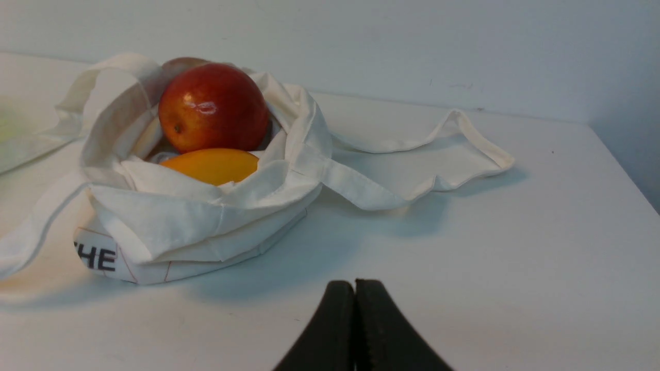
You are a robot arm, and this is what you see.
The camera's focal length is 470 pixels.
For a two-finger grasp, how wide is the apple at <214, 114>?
8.4 cm
